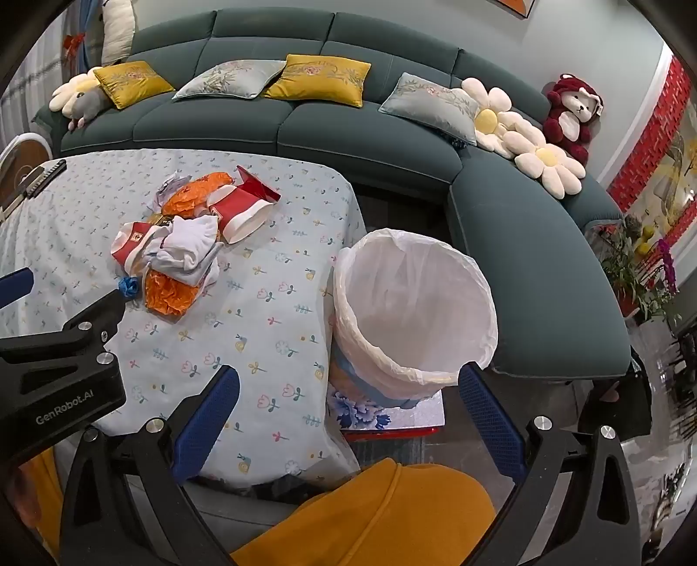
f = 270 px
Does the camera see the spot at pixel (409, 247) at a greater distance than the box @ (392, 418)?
no
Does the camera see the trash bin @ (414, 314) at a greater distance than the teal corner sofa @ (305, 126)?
no
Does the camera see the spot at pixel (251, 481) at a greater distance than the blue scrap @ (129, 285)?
no
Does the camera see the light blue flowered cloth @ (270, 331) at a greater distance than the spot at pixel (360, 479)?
yes
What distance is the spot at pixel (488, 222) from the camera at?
roughly 69.7 cm
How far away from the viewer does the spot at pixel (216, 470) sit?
roughly 20.4 cm
